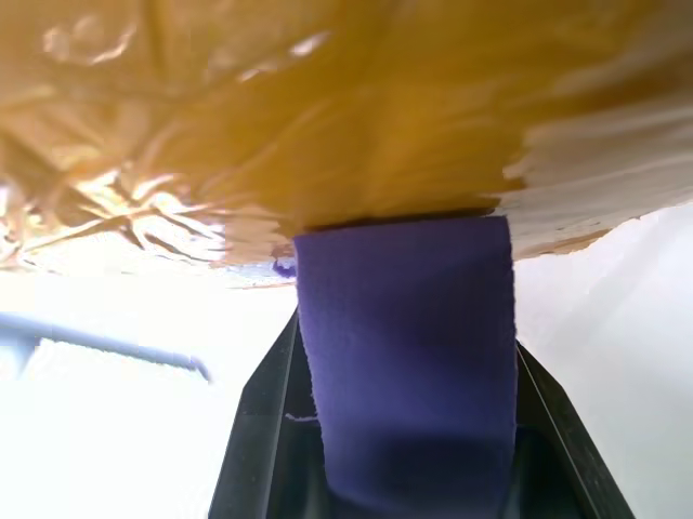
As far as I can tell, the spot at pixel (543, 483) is six centimetres from the camera.
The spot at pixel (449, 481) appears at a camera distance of six centimetres.
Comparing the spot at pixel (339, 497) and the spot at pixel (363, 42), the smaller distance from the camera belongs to the spot at pixel (363, 42).
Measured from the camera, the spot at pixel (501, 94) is four centimetres away.
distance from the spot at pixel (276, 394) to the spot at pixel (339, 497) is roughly two centimetres
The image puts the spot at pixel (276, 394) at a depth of seven centimetres.
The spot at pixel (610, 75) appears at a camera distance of three centimetres.
